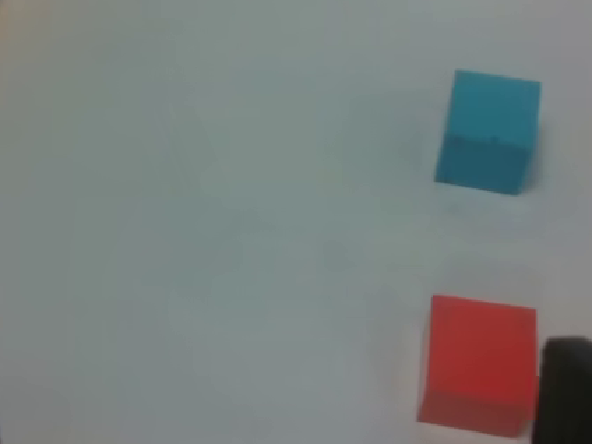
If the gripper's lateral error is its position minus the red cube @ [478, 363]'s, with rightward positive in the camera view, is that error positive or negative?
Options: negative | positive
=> negative
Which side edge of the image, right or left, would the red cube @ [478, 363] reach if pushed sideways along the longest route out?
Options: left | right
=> left
